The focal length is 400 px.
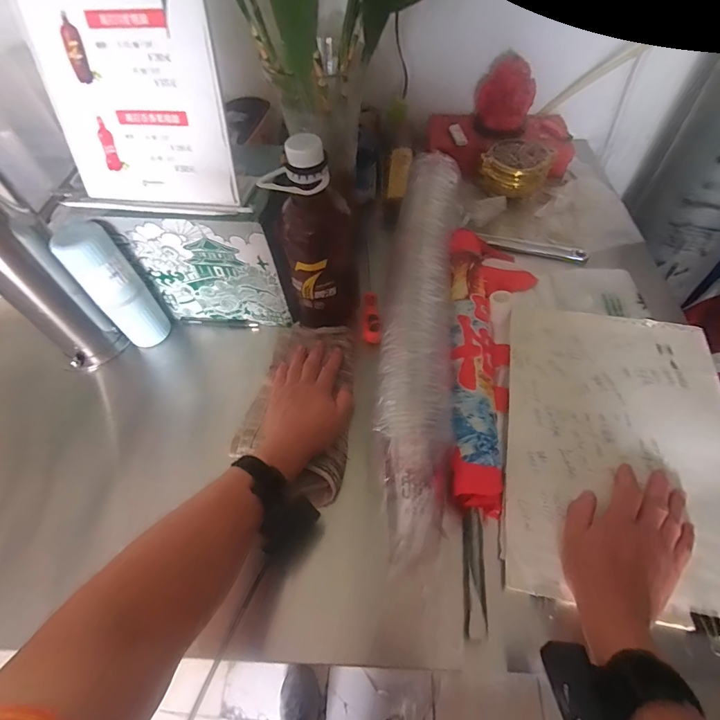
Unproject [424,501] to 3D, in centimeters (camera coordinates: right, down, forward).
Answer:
(6.7, 14.6, 41.5)

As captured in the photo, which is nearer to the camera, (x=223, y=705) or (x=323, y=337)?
(x=323, y=337)

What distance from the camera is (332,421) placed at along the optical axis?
0.512 metres

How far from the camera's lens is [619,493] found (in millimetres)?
437

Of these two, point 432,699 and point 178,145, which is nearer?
point 178,145

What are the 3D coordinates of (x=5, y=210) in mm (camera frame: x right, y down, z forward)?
(-423, -178, 481)

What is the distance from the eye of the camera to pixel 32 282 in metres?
0.548

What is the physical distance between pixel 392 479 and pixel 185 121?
1.506ft

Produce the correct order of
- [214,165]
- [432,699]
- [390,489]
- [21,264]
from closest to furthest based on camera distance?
[390,489] → [214,165] → [21,264] → [432,699]

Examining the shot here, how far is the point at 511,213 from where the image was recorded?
780mm

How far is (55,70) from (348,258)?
0.384m

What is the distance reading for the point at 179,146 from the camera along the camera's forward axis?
47.0 centimetres

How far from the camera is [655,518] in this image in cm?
41.3

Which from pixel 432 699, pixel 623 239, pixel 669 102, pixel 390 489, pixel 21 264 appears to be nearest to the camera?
pixel 390 489

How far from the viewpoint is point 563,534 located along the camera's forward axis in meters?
0.434

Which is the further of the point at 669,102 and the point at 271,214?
the point at 669,102

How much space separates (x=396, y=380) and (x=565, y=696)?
31.3 centimetres

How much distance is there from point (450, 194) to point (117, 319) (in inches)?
21.50

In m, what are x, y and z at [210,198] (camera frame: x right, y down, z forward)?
(-0.186, -0.201, 0.501)

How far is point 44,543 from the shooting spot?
802mm

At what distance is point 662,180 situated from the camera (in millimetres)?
839

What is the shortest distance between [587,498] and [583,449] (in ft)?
0.196

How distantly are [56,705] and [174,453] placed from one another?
78.5cm
